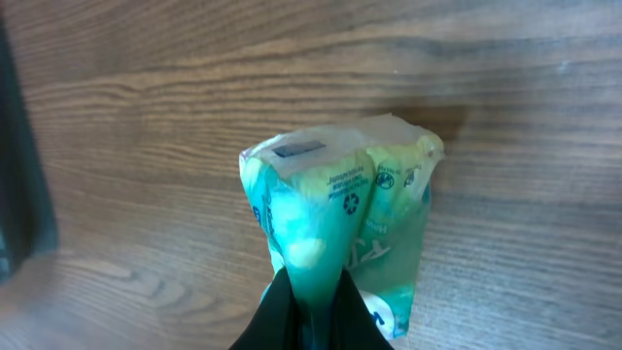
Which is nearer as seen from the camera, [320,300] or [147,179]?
[320,300]

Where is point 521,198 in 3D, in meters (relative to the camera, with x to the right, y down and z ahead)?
(0.084, 0.009, 0.126)

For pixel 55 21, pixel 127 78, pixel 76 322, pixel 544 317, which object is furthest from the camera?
pixel 76 322

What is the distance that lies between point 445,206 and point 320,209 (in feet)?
0.311

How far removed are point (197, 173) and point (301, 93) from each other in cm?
9.4

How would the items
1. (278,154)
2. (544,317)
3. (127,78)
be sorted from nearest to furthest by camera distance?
(278,154), (544,317), (127,78)

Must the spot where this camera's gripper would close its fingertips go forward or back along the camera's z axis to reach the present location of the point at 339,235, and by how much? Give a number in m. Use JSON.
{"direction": "back", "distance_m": 0.026}

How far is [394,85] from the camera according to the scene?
0.139m

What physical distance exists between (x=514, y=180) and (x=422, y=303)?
73mm

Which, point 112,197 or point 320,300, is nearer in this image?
point 320,300

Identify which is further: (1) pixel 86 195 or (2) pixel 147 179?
(1) pixel 86 195

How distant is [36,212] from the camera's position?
30.3cm

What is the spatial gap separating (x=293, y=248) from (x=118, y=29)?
0.227 meters

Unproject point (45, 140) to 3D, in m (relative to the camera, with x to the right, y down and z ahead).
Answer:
(-0.251, -0.033, 0.293)

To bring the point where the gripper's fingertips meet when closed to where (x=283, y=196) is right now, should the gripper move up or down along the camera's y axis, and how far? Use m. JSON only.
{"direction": "up", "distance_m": 0.029}

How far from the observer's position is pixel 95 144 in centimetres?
25.6

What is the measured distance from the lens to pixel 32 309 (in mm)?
410

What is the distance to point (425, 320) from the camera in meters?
0.157

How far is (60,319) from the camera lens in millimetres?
374

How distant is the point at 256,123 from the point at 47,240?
294 mm

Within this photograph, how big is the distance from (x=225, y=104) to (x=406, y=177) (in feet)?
0.437

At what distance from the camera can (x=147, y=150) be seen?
0.748ft

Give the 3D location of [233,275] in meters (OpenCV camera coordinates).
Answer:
(-0.054, 0.068, 0.215)

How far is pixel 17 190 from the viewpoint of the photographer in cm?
28.8

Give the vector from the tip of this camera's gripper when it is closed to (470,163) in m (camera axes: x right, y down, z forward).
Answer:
(0.067, -0.039, 0.036)

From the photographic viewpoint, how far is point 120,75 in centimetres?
22.4

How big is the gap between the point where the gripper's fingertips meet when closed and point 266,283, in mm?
116
